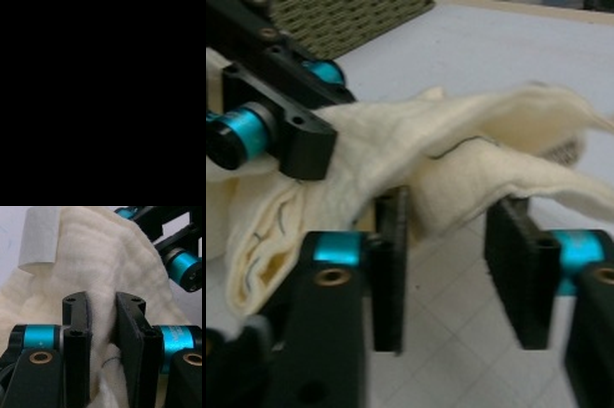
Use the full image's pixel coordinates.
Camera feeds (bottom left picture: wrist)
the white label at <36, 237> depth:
12.2 centimeters
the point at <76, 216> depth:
12.1 centimeters
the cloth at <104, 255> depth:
11.3 centimeters
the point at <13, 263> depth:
22.9 centimeters
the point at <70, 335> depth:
7.5 centimeters
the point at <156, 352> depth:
7.6 centimeters
